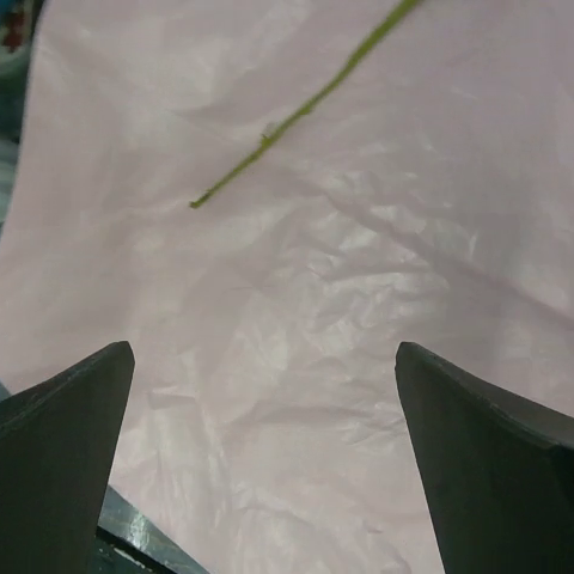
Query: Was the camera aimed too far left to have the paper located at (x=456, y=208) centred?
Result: yes
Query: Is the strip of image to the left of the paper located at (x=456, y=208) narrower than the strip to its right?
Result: no
